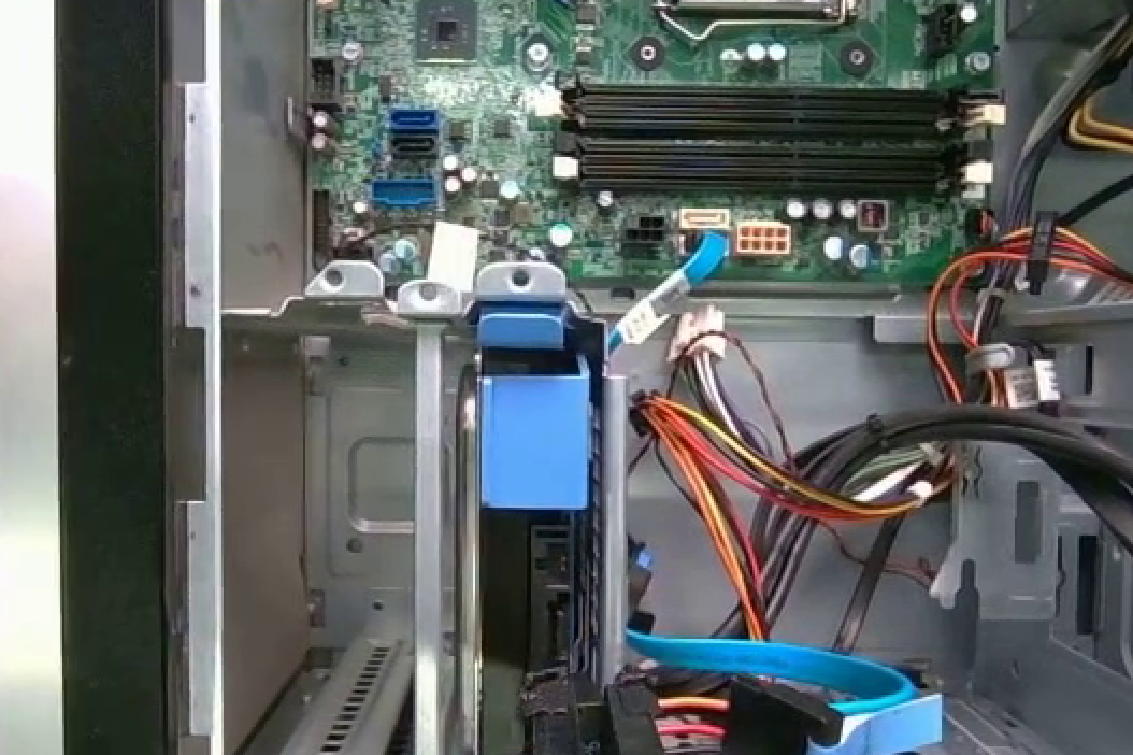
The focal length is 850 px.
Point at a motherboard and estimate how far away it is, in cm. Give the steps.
Position in the image: (587, 63)
Edge pixels: (310, 75), (994, 75)
Span in pixels = 994 − 310 = 684 px
True span ≈ 25.0 cm
Depth = focal length × true span ÷ span in pixels = 850 × 25.0 ÷ 684 = 31.1 cm
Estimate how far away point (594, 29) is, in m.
0.309
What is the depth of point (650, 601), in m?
0.328
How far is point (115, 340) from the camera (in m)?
0.153
